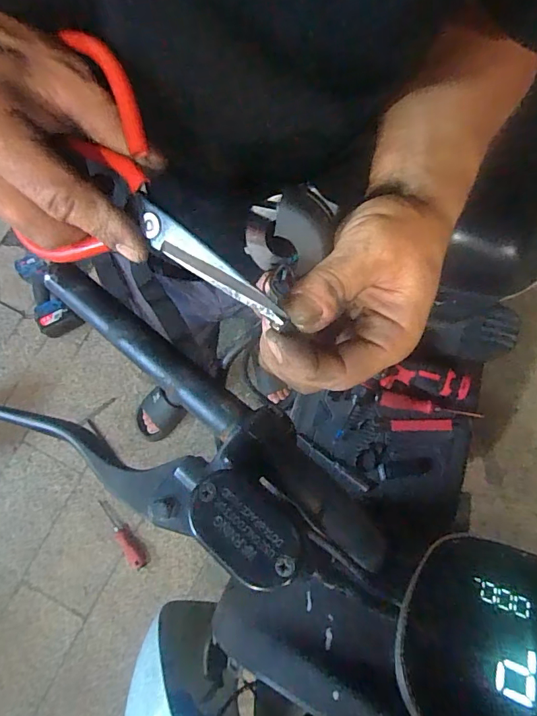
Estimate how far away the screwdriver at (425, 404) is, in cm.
88.2
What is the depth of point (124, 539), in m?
1.12
